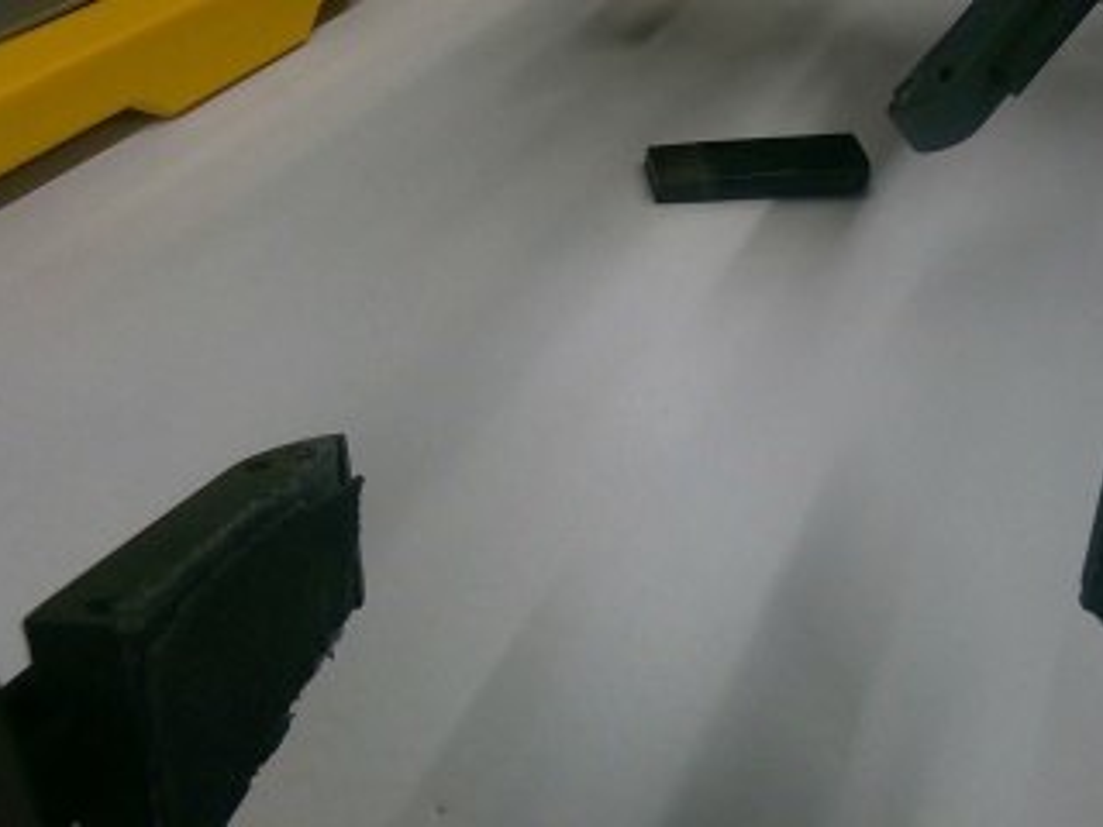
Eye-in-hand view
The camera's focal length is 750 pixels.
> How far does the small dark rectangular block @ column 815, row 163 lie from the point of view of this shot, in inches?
Maybe 8.1 inches.
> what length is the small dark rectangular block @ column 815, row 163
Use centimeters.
Maybe 6.1 centimeters.
